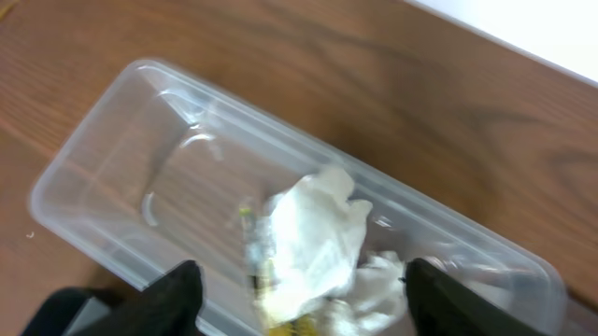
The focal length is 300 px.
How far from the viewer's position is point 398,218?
282mm

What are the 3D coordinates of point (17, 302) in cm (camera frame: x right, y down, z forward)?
(-25.5, 12.1, 27.1)

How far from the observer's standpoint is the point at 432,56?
32.7cm

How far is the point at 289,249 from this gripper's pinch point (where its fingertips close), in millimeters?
118

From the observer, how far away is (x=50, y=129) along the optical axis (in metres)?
0.313

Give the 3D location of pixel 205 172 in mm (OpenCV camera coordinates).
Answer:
(-94, 3, 297)

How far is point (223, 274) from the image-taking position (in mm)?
273

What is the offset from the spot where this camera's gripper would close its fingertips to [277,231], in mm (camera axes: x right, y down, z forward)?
(-15, 11, 122)

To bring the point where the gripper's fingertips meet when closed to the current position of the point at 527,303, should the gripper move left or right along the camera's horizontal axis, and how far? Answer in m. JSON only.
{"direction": "right", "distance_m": 0.142}

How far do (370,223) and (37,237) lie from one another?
315mm

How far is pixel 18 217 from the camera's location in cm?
29.1

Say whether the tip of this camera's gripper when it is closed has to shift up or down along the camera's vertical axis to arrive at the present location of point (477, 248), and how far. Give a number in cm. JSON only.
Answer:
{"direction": "down", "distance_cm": 2.2}

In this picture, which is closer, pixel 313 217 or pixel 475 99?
pixel 313 217

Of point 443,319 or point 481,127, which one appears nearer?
point 443,319

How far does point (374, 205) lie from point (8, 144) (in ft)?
1.233

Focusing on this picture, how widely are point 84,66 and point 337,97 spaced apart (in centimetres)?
28.2

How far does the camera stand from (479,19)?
314 mm

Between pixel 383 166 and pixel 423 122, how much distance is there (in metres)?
0.064

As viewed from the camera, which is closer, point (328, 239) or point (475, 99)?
point (328, 239)

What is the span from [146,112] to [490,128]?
323mm

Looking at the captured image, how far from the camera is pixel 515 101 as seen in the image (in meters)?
0.311

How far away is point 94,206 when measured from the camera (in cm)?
28.6

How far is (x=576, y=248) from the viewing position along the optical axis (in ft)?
0.897

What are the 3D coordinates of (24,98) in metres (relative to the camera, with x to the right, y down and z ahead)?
(-0.298, -0.076, 0.324)

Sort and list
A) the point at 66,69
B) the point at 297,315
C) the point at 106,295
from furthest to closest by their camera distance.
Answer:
the point at 66,69, the point at 106,295, the point at 297,315

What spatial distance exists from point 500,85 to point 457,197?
0.436 ft

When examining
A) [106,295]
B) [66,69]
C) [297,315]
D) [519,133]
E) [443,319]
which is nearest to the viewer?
[443,319]
